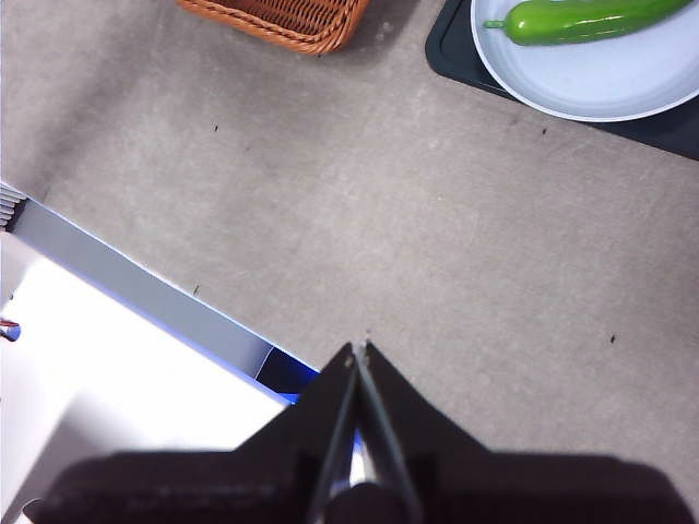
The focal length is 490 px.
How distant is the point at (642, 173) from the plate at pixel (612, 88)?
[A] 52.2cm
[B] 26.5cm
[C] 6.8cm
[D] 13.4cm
C
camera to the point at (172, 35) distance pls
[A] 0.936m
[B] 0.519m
B
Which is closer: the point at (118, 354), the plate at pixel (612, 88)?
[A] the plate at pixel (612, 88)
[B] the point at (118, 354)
A
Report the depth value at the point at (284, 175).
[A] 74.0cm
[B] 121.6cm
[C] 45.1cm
C
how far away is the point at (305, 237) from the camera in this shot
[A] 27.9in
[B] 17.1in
B
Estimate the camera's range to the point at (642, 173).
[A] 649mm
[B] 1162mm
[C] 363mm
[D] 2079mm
C
